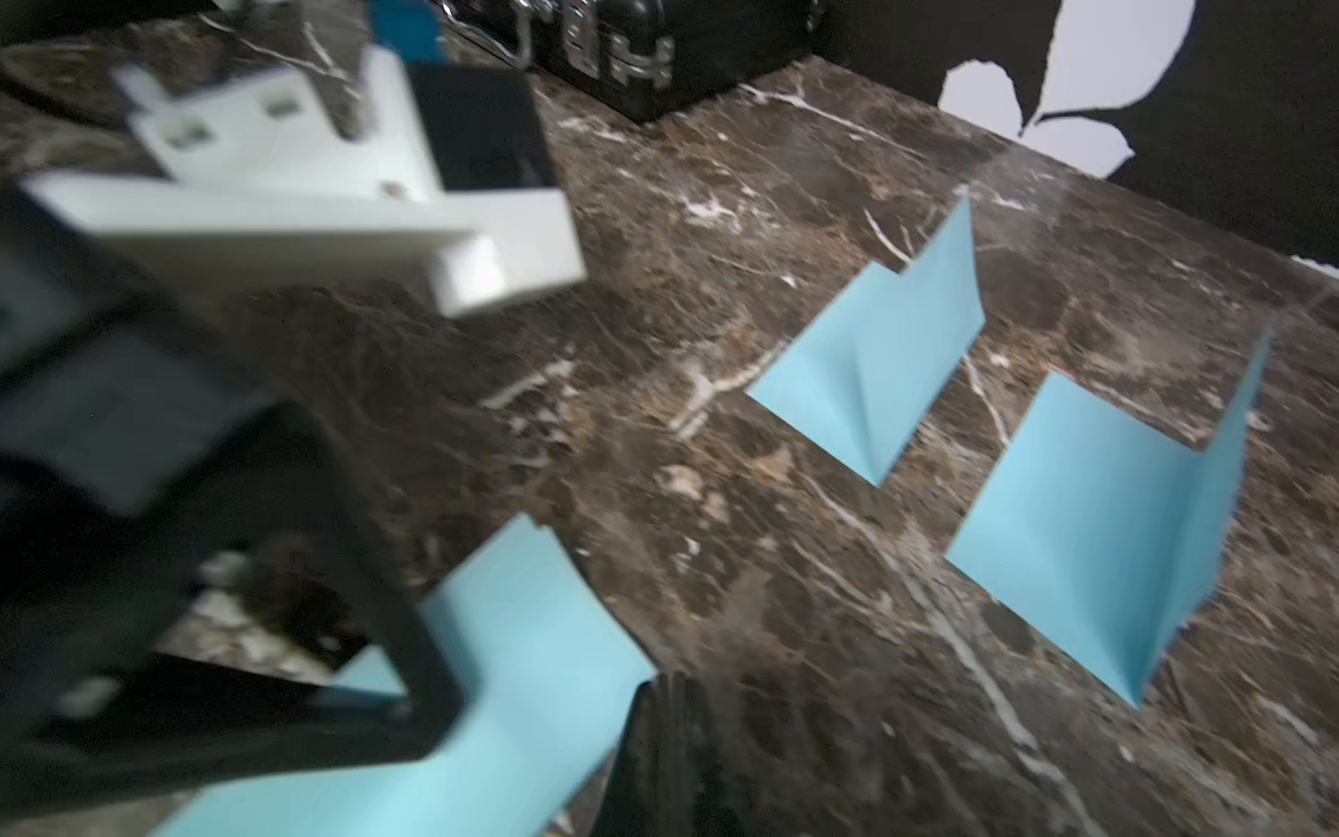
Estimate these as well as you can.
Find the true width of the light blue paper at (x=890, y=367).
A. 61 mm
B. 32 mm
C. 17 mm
A. 61 mm

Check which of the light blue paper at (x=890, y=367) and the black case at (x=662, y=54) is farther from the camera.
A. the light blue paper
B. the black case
B. the black case

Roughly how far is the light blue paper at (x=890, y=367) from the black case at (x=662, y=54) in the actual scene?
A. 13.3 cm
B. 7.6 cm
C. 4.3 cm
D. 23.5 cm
D. 23.5 cm

